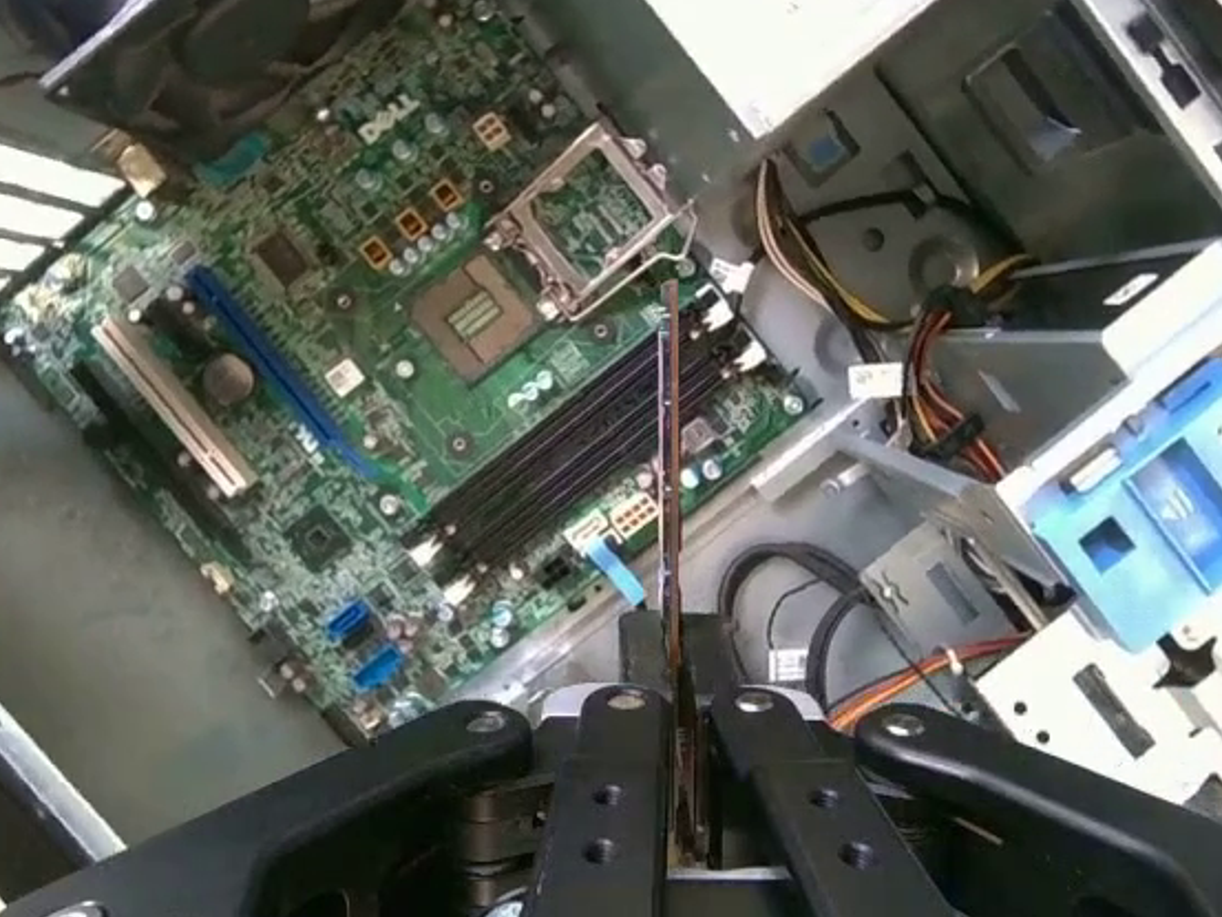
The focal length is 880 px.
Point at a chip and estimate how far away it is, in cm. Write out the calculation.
Location: (471, 314)
Edges: (443, 281), (506, 355)
Apparent span = √((506 − 443)² + (355 − 281)²) = 97 px
Actual span ≈ 3.9 cm
Depth = focal length × actual span / apparent span = 880 × 3.9 / 97 = 35.4 cm
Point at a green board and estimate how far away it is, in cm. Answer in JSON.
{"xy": [339, 226], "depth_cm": 35.6}
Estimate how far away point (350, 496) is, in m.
0.364
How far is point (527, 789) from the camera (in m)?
0.103
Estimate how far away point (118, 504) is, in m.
0.356
